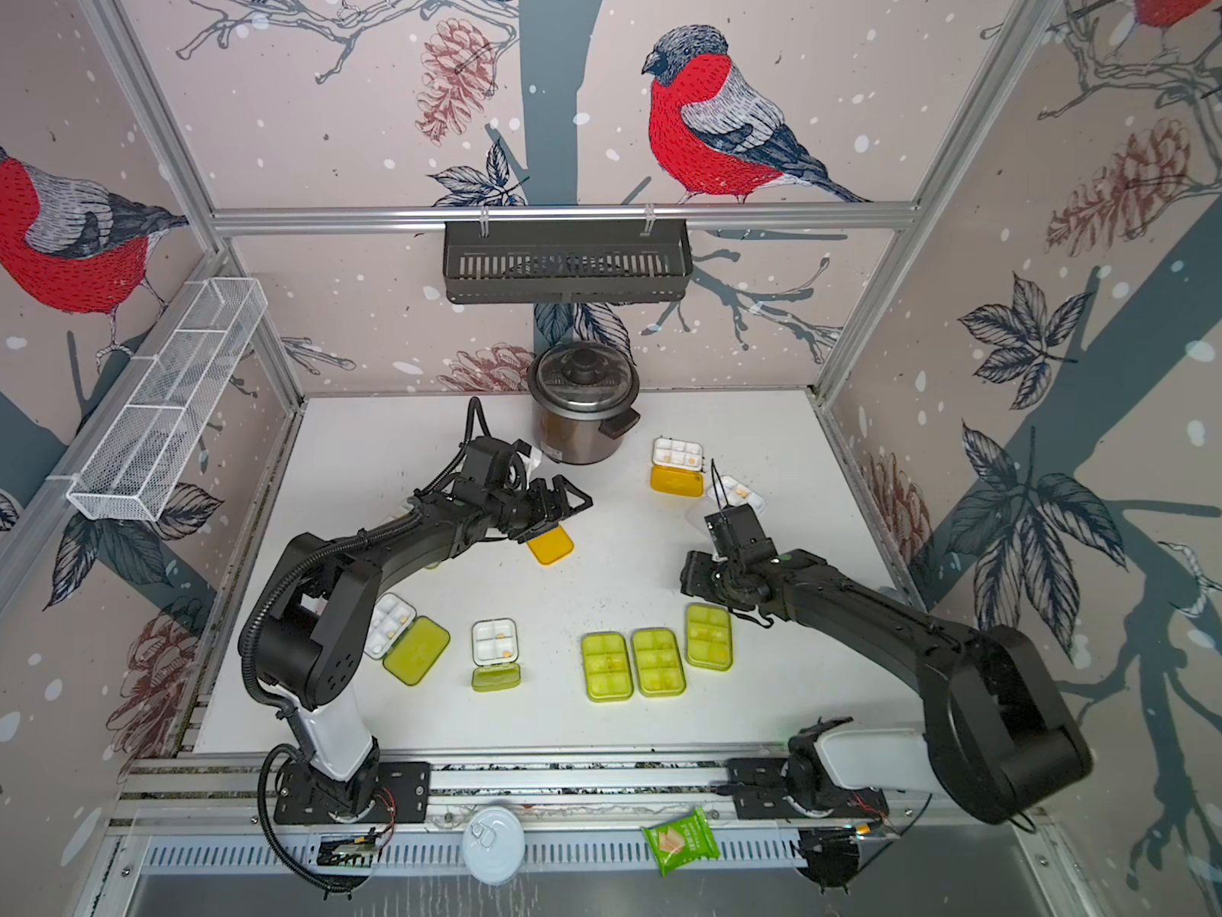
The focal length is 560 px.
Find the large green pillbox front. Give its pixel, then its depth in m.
(658, 658), 0.858 m
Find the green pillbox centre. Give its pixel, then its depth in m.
(606, 663), 0.855 m
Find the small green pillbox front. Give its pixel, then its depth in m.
(496, 643), 0.876 m
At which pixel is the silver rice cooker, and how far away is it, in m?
(582, 392), 0.983 m
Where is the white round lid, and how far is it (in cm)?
(492, 845), 66.5 cm
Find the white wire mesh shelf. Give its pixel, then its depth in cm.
(134, 473), 71.4 cm
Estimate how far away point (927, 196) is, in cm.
90.7
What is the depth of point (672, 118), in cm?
86.1
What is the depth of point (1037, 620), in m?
0.714
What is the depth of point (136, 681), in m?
0.793
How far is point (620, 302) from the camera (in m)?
1.117
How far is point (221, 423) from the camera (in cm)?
102.8
